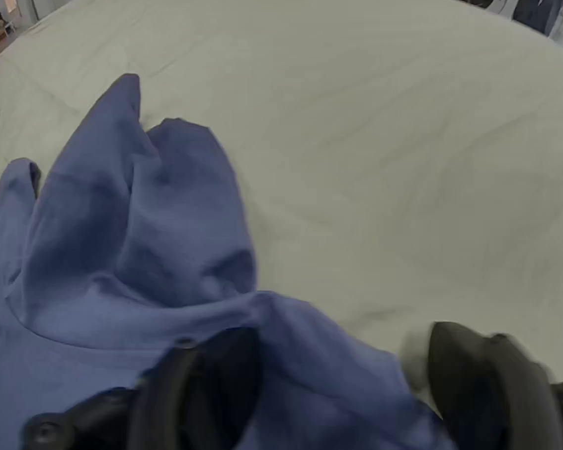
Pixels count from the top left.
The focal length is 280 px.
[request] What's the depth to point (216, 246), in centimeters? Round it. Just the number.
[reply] 13
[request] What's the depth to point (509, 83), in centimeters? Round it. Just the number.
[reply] 19
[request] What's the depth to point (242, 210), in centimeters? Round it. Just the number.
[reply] 14
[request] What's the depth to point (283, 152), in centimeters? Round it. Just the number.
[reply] 16
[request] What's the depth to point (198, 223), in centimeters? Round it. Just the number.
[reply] 13
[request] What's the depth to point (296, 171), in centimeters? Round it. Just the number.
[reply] 15
